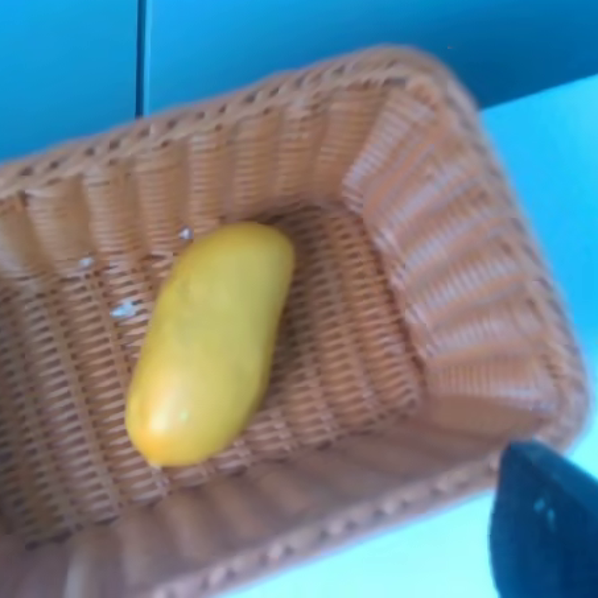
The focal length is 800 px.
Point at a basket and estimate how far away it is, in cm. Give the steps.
Position in the image: (552, 359)
Endpoints: (125, 127), (264, 572)
Apparent span = sqrt((264 - 125)**2 + (572 - 127)**2) = 466 px
Physical span ~ 18.4 cm
Depth = focal length * physical span / apparent span = 800 * 18.4 / 466 = 31.6 cm
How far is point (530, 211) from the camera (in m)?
0.45
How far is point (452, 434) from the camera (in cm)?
35.8
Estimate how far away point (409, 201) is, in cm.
39.0
